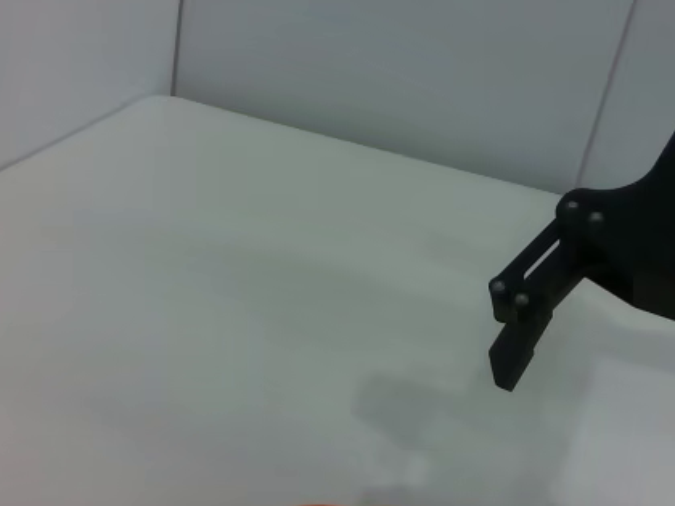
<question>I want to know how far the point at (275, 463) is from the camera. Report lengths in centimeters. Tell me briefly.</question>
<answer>The z-distance from the camera to the point at (275, 463) is 44.8 cm.</answer>
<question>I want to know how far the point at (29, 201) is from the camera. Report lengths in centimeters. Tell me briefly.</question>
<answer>The z-distance from the camera to the point at (29, 201) is 64.2 cm.</answer>
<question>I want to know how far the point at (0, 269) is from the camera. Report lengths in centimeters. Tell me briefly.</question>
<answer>The z-distance from the camera to the point at (0, 269) is 55.7 cm.</answer>
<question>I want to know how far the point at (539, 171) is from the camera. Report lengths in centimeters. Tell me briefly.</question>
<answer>The z-distance from the camera to the point at (539, 171) is 87.3 cm.</answer>
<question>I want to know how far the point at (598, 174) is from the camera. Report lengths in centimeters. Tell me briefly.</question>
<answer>The z-distance from the camera to the point at (598, 174) is 86.4 cm.</answer>
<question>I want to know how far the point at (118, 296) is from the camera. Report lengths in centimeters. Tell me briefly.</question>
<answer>The z-distance from the camera to the point at (118, 296) is 55.5 cm.</answer>
